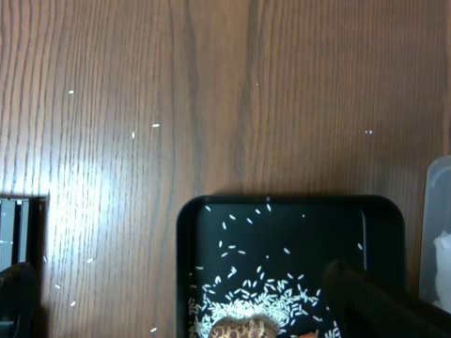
Input: What is the Euclidean distance from the gripper fingertips to the black tray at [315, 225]? (Unit: centimetres)
Output: Something like 23.1 cm.
